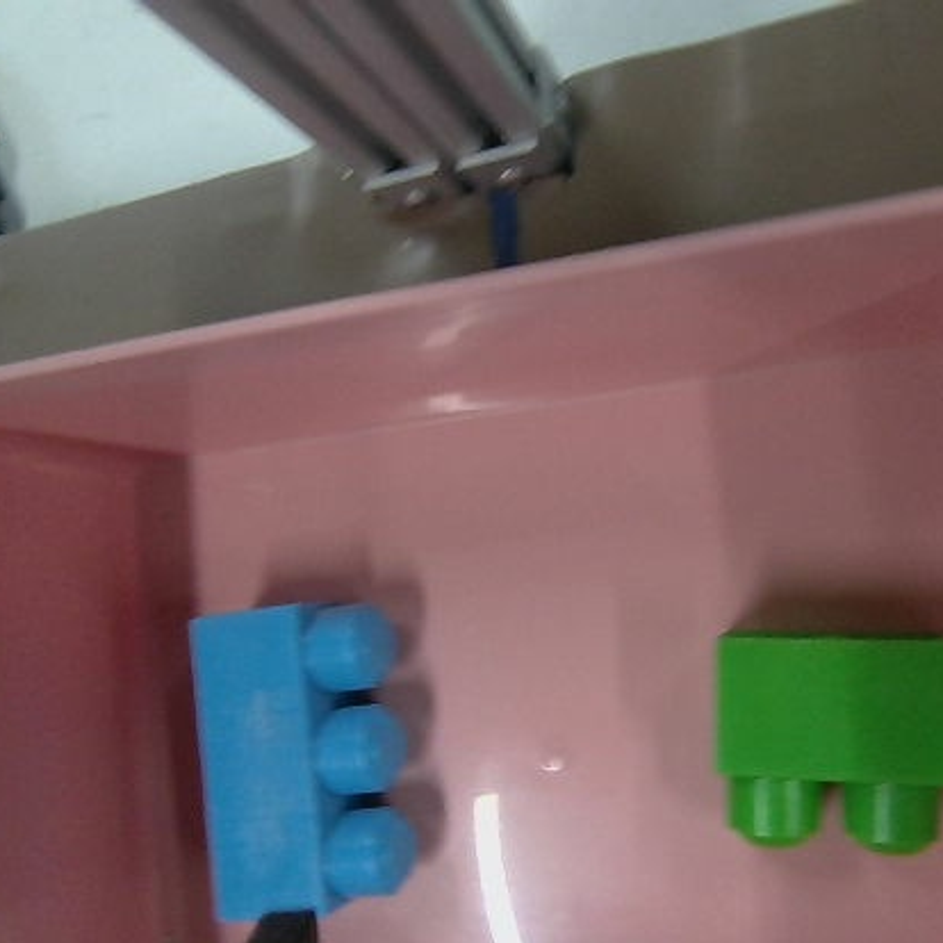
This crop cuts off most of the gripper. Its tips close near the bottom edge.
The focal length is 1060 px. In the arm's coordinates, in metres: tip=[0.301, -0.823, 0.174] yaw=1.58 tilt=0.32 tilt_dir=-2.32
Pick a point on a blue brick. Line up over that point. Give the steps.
Blue brick: at (288, 752)
Spot straight below the gripper: (723, 804)
Gap right in the image: about -0.130 m
Gap up in the image: about 0.015 m
Image right, in the arm's axes = (cos(yaw), sin(yaw)) = (cos(1.58), sin(1.58)) = (-0.009, 1.000)
Image up, in the arm's axes = (-sin(yaw), cos(yaw)) = (-1.000, -0.009)
Move = gap right * image right + gap up * image up = -0.130 * (-0.009, 1.000) + 0.015 * (-1.000, -0.009) = (-0.014, -0.130) m
Target = tip + move = (0.301, -0.823) + (-0.014, -0.130) = (0.287, -0.953) m
Length of the move = sqrt((-0.014)^2 + (-0.130)^2) = 0.131 m
Already lined up (within 0.02 m)? 0.131 >= 0.02, so no
